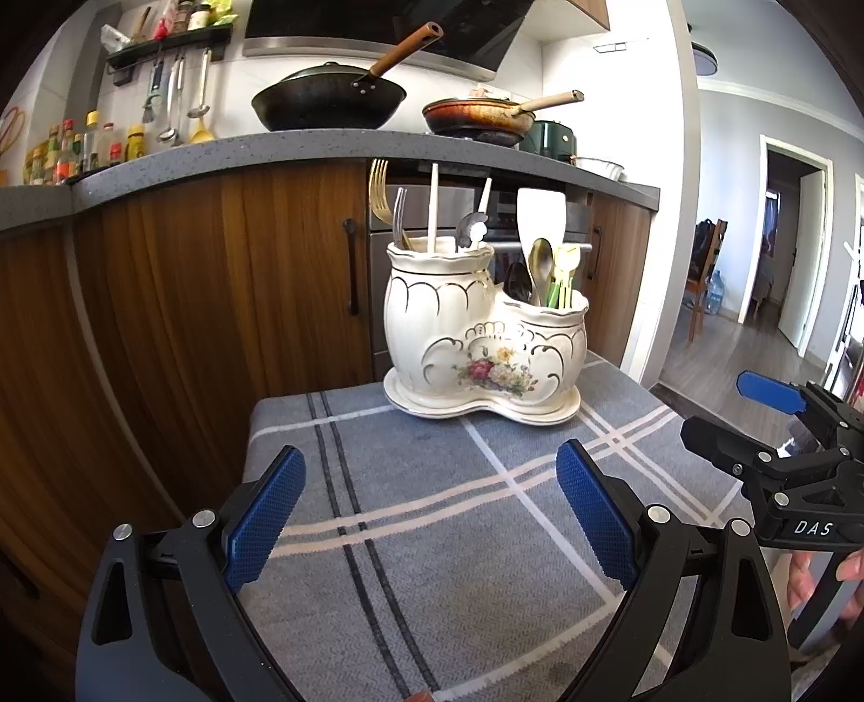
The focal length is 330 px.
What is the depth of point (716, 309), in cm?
243.6
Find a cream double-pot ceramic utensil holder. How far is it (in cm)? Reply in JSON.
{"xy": [466, 347], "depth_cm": 24.9}
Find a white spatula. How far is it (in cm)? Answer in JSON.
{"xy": [541, 210], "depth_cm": 29.3}
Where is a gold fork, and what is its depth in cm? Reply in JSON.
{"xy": [379, 203], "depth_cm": 26.1}
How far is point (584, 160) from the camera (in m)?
0.908
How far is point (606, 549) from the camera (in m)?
0.069
